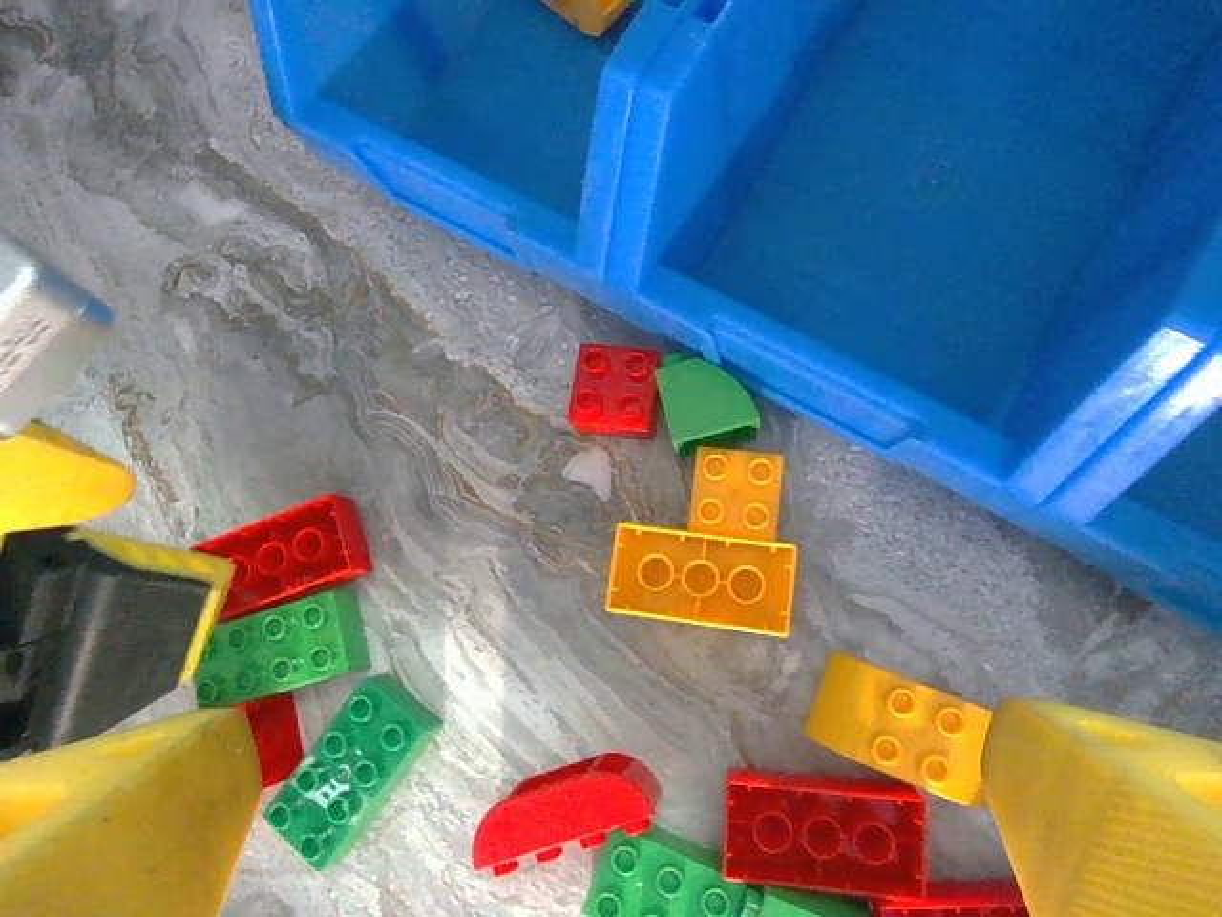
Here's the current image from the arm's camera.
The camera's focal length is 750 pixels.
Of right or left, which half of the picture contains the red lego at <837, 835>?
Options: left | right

right

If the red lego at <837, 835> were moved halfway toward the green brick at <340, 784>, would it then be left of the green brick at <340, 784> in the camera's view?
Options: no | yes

no

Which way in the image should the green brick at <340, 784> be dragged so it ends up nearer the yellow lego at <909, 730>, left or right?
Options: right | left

right

